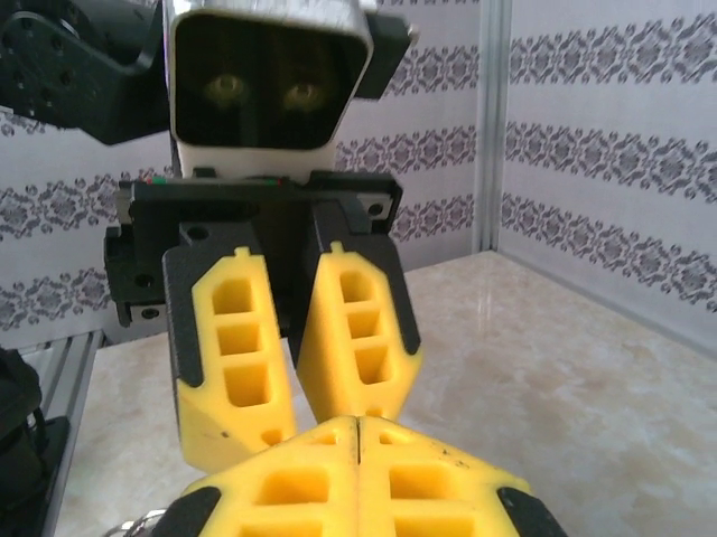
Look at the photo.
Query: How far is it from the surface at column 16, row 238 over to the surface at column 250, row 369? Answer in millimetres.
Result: Straight line: 676 millimetres.
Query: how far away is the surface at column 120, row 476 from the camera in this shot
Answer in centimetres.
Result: Close to 42.8 centimetres.
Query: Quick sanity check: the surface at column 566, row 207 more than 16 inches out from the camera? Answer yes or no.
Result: Yes
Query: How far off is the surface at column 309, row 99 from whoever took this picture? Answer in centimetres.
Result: That's 11.3 centimetres.
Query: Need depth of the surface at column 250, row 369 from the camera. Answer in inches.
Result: Close to 4.2 inches.
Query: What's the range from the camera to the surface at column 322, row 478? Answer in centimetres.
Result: Approximately 7.1 centimetres.
